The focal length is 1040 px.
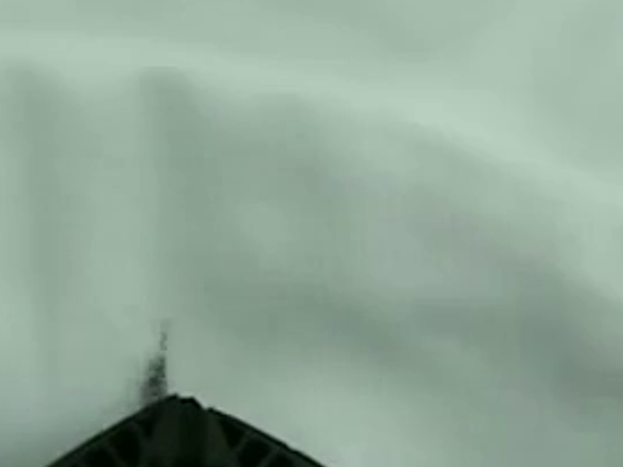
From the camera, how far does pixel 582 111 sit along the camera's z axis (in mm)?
156

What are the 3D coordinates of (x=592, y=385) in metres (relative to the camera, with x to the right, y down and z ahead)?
(0.041, 0.022, 0.156)

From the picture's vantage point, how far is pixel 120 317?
151 millimetres

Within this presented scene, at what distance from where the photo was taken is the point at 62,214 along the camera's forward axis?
0.487 ft

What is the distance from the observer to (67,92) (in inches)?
5.74

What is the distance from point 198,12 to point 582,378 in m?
0.078

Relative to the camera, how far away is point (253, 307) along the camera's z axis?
153mm

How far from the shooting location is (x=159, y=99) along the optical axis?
0.481 ft

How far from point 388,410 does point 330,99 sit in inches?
1.86

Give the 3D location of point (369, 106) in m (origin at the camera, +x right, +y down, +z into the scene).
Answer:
(0.008, -0.018, 0.150)

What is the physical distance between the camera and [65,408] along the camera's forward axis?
15.1cm

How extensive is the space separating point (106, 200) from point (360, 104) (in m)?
0.039

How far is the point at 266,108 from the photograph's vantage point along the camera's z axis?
14.7 centimetres

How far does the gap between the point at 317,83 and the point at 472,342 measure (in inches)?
1.75

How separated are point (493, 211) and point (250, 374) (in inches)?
1.68

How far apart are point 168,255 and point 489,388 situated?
5.2 cm

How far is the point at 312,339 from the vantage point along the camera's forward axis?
155 mm

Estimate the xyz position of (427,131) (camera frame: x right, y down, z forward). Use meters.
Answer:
(0.016, -0.014, 0.149)
